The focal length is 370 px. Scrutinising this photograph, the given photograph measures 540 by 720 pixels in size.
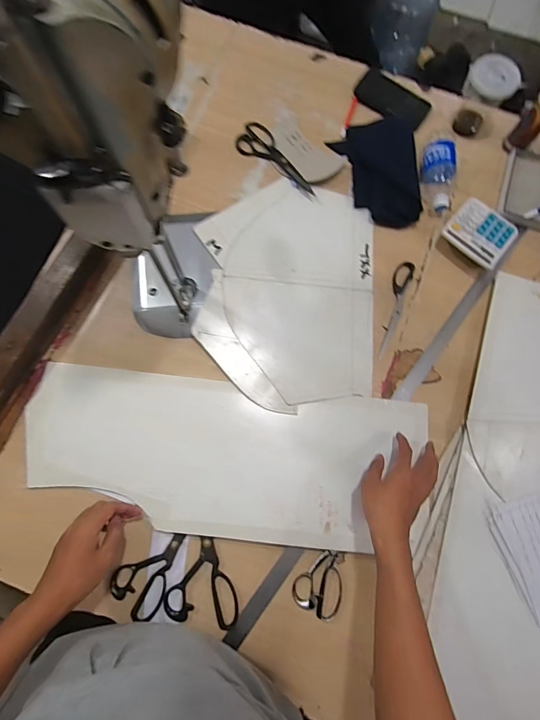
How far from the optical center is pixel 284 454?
624 mm

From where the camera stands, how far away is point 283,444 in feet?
2.063

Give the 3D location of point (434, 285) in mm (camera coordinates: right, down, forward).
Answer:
(333, -150, 739)

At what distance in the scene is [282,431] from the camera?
635mm

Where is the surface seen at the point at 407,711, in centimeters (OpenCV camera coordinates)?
(14.4, 36.8, 38.3)

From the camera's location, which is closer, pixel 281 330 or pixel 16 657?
pixel 16 657

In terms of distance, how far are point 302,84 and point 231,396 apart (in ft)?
2.485

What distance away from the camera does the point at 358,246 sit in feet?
2.452

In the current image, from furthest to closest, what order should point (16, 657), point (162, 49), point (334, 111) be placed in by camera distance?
point (334, 111)
point (16, 657)
point (162, 49)

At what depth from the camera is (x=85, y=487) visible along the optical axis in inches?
24.49

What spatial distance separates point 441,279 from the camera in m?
0.742

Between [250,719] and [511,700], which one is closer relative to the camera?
[250,719]

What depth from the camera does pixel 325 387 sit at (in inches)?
26.32

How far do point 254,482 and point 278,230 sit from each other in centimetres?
48.4

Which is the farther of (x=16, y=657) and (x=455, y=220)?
(x=455, y=220)

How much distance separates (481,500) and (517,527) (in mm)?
69

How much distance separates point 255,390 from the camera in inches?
25.83

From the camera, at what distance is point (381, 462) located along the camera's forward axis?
59.3cm

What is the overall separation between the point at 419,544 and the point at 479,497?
127 millimetres

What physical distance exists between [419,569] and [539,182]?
0.842m

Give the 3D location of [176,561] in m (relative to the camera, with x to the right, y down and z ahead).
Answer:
(-0.151, 0.326, 0.591)

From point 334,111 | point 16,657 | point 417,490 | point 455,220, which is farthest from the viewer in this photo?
point 334,111

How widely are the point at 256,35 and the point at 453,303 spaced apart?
801mm
